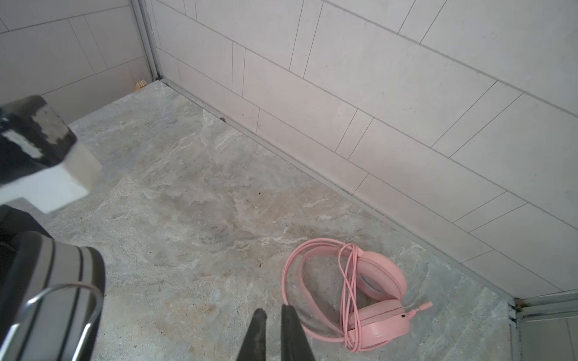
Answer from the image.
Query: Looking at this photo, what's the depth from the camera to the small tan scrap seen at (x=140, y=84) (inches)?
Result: 25.9 in
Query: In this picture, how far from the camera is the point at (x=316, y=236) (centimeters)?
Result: 50.1 cm
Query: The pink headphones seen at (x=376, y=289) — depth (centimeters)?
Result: 39.6 cm
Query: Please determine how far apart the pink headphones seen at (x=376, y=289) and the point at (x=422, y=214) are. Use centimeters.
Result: 25.1 cm
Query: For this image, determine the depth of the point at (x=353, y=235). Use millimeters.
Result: 527 mm
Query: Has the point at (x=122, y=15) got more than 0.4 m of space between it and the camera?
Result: yes
